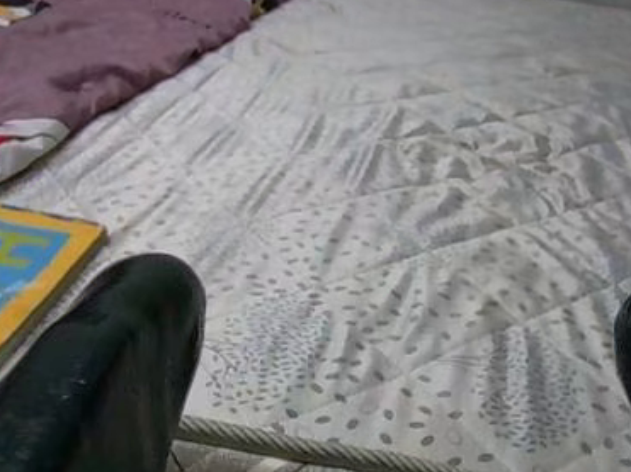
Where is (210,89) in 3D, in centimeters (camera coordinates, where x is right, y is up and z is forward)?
(-12.0, 16.8, 80.8)

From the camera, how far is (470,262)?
1.704 ft

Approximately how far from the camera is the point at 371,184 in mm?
625

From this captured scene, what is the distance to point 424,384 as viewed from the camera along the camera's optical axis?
404 mm

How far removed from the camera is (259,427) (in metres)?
0.37

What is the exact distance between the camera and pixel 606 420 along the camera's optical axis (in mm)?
383

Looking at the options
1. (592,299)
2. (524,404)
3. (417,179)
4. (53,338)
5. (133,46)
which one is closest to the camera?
(53,338)

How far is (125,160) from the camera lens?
637 mm

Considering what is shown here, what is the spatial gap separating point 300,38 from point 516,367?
2.349ft

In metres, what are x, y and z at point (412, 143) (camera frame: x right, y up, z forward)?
(0.100, 0.095, 0.712)

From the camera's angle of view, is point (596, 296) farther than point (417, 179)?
No

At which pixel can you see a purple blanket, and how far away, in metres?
[46,14], 0.900 metres

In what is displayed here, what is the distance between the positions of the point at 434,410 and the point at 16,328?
9.85 inches

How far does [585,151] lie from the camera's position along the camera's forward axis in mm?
726

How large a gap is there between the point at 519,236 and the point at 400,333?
173 mm

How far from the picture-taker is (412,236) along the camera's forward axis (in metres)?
0.55

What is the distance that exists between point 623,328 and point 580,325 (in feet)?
1.28

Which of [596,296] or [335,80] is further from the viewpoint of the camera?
[335,80]
